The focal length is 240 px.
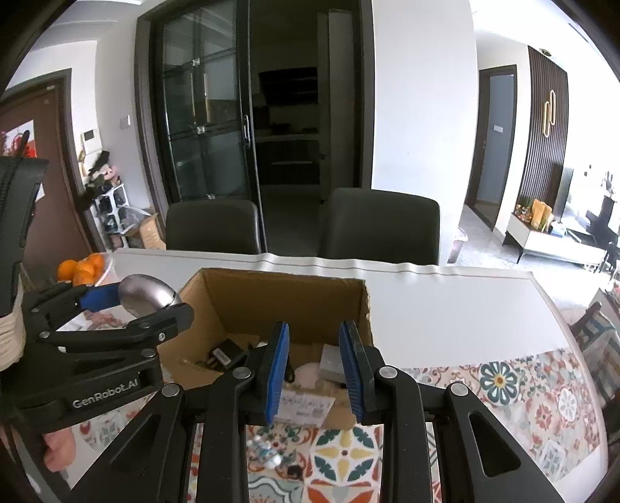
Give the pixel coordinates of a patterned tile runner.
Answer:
(542, 410)

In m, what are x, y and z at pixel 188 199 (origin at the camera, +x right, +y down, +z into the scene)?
(-0.953, -0.510, 1.593)

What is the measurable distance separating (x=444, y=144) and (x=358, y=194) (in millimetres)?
823

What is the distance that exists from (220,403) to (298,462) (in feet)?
0.883

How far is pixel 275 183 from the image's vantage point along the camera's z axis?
3.201 m

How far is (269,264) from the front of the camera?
577 mm

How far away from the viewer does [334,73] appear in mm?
1072

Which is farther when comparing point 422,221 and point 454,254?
point 454,254

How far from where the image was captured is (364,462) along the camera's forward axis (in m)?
0.226

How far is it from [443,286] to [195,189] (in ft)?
5.504

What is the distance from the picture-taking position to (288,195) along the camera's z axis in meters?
3.022

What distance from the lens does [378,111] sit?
101.1 cm

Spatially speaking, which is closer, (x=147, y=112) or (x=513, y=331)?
(x=513, y=331)

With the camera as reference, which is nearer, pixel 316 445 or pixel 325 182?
pixel 316 445

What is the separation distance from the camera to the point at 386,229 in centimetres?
70.1

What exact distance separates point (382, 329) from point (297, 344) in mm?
155

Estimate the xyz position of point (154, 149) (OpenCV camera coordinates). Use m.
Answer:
(-1.153, -0.849, 1.298)

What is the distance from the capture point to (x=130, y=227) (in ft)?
4.589
